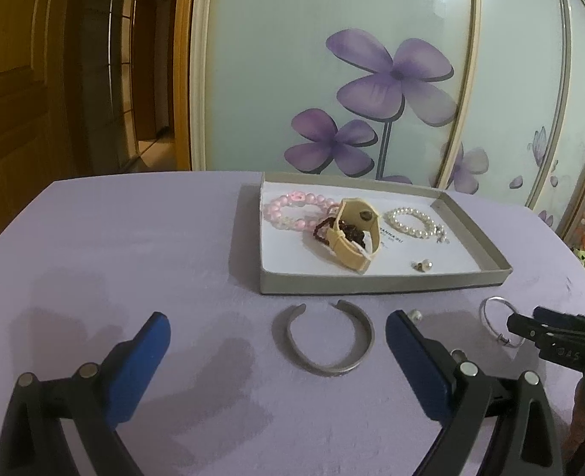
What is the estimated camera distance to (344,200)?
0.907 ft

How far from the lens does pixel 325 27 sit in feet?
1.680

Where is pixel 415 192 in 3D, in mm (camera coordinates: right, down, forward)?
(194, -71, 376)

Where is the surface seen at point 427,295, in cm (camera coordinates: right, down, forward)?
(13.2, 5.5, 22.8)

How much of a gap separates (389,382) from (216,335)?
0.422 ft

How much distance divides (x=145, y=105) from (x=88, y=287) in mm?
3191

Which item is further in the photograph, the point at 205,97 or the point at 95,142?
the point at 95,142

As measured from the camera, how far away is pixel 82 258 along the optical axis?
208mm

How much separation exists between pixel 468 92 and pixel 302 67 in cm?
55.6

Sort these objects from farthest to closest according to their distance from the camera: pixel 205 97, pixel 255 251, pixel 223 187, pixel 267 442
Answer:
pixel 205 97 → pixel 223 187 → pixel 255 251 → pixel 267 442

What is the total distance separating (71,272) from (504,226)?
0.665 m

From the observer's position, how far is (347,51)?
559mm

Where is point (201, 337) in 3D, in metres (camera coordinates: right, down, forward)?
(-0.064, 0.071, 0.170)

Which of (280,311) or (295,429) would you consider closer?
(295,429)

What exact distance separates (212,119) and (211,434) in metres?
0.698

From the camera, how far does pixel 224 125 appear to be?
0.650 m

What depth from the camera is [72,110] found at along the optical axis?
41.01 inches

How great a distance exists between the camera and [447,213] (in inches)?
14.24

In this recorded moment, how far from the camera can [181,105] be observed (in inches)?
22.49

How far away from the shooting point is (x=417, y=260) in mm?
269

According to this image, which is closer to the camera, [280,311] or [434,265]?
[280,311]

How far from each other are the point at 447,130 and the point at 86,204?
0.975m

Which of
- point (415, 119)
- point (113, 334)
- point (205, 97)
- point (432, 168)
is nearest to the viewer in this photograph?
point (113, 334)
